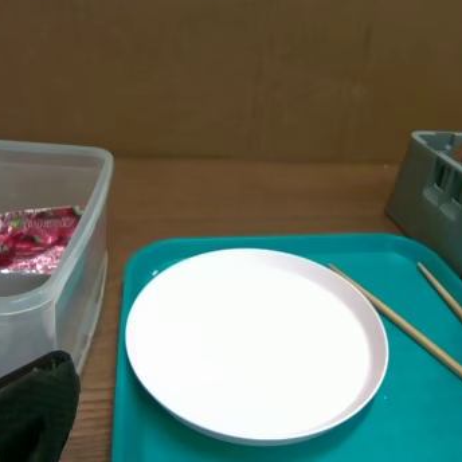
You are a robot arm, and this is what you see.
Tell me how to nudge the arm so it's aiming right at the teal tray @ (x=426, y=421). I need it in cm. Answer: Right 9.3 cm; down 17.5 cm
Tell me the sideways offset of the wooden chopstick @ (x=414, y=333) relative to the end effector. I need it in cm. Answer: Right 10.3 cm
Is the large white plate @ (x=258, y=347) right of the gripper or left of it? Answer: Left
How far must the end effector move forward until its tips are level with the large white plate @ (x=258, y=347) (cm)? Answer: Approximately 17.7 cm
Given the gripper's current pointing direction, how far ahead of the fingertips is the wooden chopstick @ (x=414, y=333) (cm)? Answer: Approximately 21.0 cm
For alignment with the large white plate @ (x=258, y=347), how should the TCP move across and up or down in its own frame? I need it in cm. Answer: Left 2.2 cm; down 15.1 cm
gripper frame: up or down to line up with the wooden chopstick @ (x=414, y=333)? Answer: Down
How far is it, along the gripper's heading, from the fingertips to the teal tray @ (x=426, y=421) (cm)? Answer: Approximately 13.2 cm
